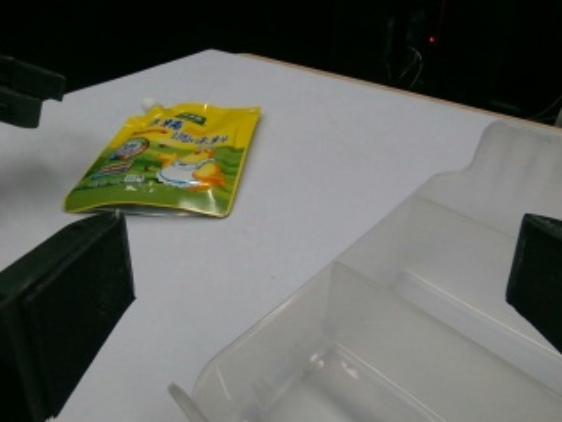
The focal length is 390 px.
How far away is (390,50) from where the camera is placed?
1.725 m

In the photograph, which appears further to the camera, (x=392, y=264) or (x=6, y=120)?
(x=6, y=120)

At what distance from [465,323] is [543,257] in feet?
0.519

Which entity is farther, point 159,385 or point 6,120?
point 6,120

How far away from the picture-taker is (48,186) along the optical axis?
0.371m

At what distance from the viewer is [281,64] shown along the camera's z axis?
616 mm

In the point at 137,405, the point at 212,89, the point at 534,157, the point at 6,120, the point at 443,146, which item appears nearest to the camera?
the point at 137,405

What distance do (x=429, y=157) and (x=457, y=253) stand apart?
0.576 ft

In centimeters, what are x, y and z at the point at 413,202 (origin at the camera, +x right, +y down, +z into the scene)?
(7.7, -0.5, 22.3)

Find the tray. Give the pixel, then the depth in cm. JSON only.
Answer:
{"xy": [441, 298], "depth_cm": 23.9}

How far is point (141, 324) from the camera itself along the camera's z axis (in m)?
0.237

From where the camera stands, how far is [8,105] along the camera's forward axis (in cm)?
27.8

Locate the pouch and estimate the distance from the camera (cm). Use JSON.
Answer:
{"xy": [166, 161], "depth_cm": 35.3}

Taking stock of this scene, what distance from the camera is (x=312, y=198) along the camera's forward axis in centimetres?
33.0

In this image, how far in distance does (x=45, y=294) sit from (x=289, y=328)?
0.437 feet

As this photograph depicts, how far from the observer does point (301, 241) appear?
0.945 feet

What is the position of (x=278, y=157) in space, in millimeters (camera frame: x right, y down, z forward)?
(-3, -54, 388)

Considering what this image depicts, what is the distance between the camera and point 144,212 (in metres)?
0.326

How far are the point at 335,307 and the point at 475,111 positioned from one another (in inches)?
14.46
